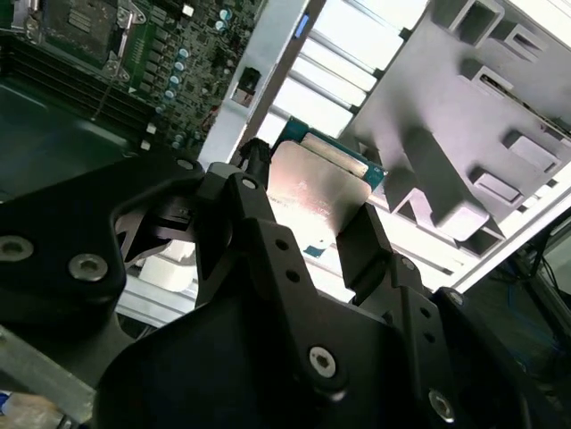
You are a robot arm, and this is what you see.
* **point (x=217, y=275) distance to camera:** 9.9 cm
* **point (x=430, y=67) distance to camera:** 32.1 cm
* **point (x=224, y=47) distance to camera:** 31.2 cm
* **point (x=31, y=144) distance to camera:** 30.3 cm
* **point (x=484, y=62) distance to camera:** 31.5 cm
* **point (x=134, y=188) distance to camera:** 8.9 cm
